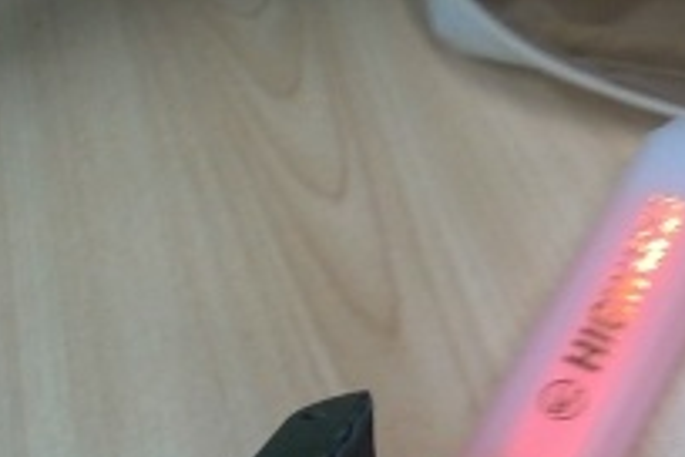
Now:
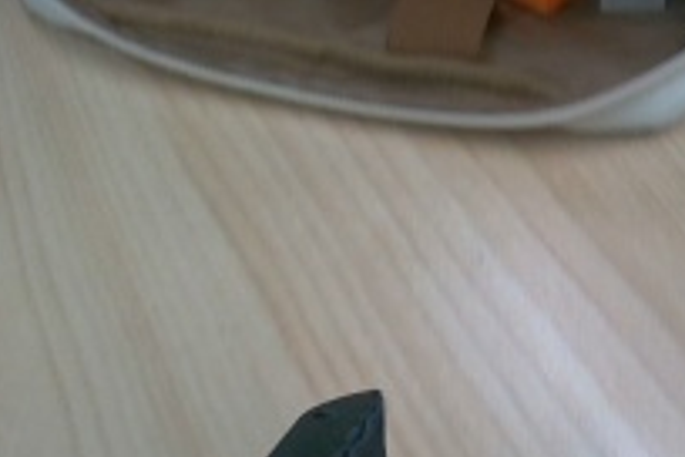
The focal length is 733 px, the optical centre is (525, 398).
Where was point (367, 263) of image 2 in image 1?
out of view
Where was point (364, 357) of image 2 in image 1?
out of view
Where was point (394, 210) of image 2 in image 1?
out of view
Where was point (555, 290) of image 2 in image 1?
out of view
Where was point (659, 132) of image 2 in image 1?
out of view
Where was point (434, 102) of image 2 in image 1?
out of view
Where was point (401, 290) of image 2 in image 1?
out of view
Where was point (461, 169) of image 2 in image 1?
out of view
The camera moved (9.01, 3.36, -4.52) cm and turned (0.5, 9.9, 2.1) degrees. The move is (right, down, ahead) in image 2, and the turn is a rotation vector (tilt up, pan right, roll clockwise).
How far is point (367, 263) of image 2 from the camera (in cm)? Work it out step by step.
Same point in image 1: out of view, so can't triangulate
Estimated depth ≈ 17.4 cm
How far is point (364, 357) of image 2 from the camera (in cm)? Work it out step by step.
Same point in image 1: out of view, so can't triangulate
Estimated depth ≈ 16.4 cm
